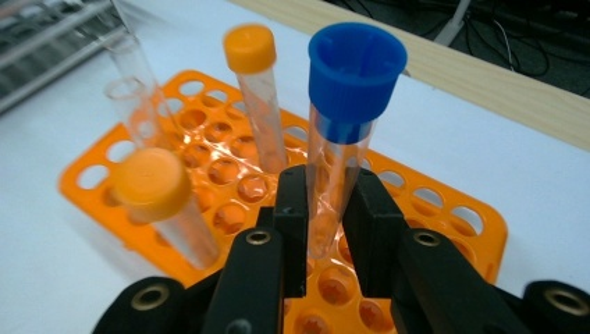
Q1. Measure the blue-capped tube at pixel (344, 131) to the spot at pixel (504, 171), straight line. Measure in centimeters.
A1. 23.5 centimetres

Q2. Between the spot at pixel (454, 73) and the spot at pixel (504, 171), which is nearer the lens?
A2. the spot at pixel (504, 171)

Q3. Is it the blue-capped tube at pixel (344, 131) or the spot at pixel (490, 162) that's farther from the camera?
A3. the spot at pixel (490, 162)

